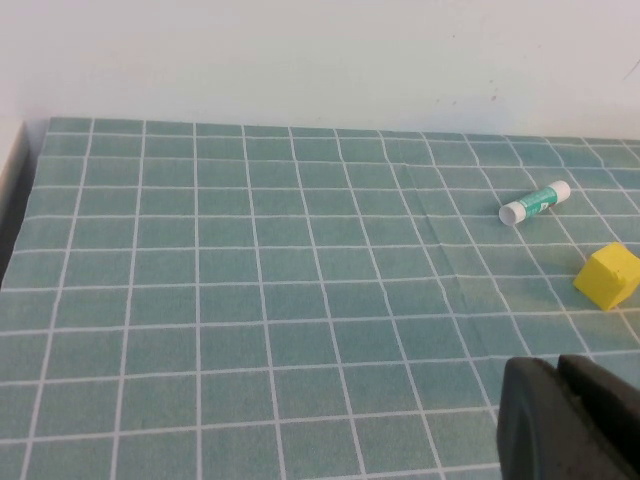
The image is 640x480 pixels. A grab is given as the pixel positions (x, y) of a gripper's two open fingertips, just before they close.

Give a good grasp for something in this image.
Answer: [[520, 196], [551, 220]]

